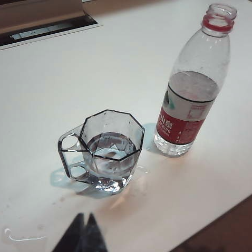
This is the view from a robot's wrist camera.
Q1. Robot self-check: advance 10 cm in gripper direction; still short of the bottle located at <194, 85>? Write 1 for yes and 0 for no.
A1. 1

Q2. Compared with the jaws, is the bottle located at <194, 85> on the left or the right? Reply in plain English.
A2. Relative to the gripper, the bottle located at <194, 85> is on the right.

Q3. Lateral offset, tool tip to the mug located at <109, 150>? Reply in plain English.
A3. The lateral offset of the mug located at <109, 150> from the gripper fingertips is 0.8 cm to the right.

